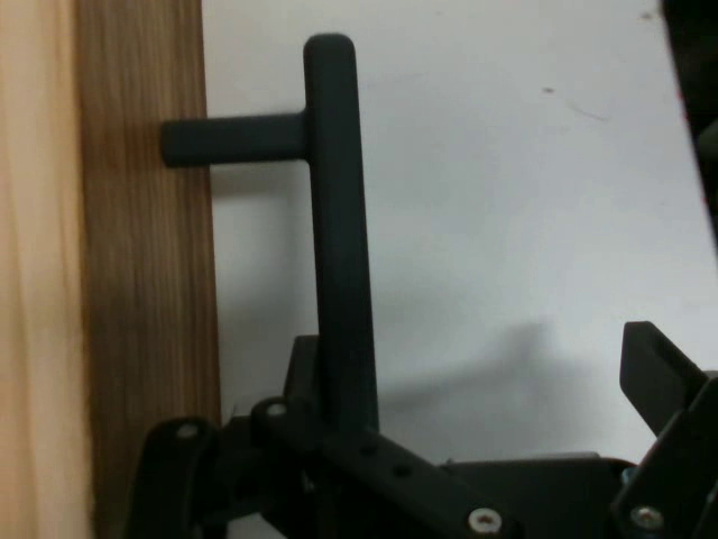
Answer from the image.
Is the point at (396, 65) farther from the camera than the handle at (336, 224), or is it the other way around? point at (396, 65)
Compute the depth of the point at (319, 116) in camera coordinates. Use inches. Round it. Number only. 7
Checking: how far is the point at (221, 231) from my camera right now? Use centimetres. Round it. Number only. 21
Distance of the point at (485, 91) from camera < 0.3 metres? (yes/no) yes
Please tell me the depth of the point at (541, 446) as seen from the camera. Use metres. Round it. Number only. 0.21
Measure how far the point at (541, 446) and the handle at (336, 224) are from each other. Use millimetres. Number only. 96
